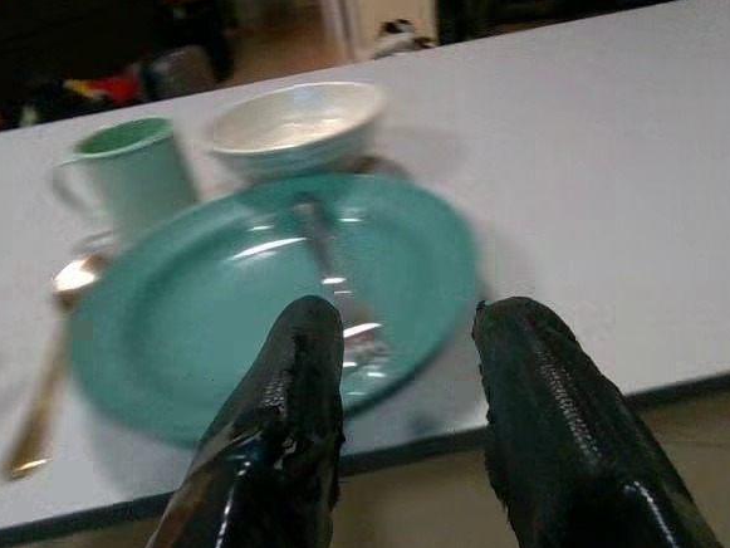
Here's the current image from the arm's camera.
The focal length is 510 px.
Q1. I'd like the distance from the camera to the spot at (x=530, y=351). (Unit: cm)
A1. about 7.6 cm

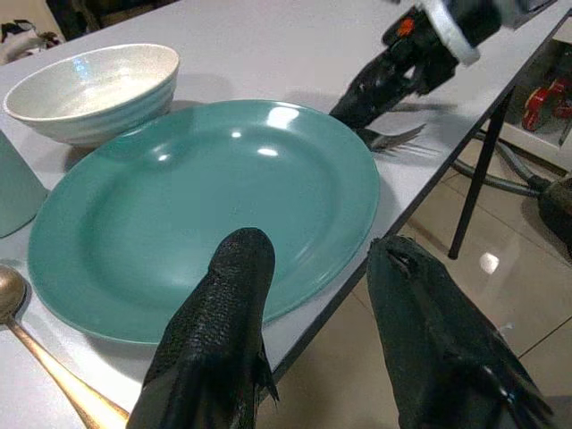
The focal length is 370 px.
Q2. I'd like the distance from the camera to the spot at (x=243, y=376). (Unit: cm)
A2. about 6.4 cm

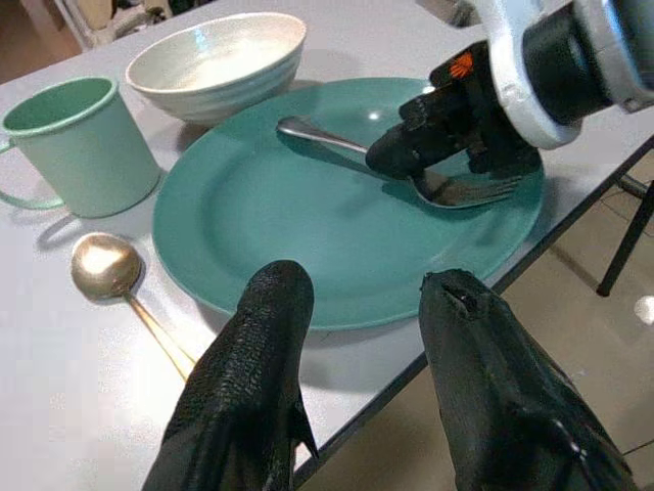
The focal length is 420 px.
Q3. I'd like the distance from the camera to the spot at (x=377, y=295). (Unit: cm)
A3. about 21.3 cm

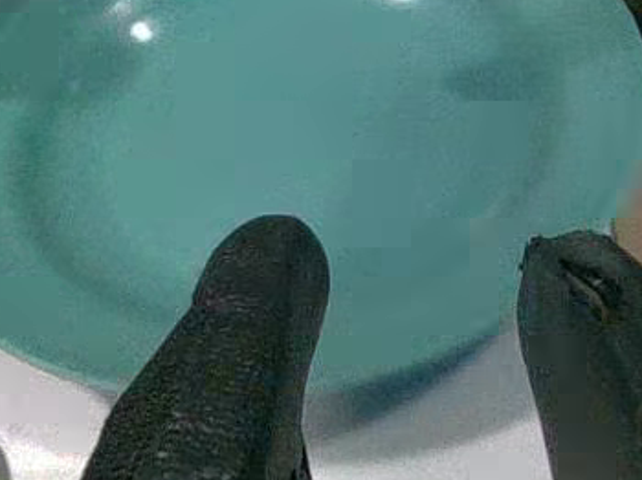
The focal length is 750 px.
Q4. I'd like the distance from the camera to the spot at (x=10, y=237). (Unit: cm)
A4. about 21.0 cm

